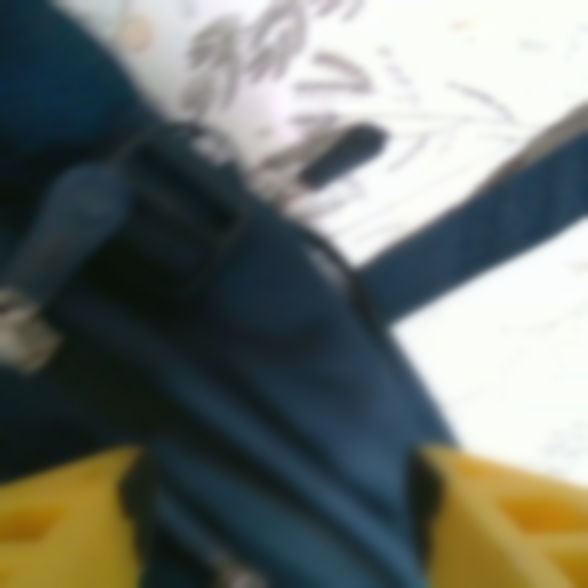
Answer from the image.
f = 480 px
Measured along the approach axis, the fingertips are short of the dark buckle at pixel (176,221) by 0.030 m.
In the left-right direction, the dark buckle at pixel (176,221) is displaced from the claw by 0.023 m left.
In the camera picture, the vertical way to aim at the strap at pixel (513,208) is up.
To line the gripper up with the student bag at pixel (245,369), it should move 0.008 m left and 0.006 m up.
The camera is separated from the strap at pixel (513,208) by 0.151 m.
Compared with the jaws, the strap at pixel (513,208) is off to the right.
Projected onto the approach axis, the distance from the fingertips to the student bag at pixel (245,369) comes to 0.025 m.
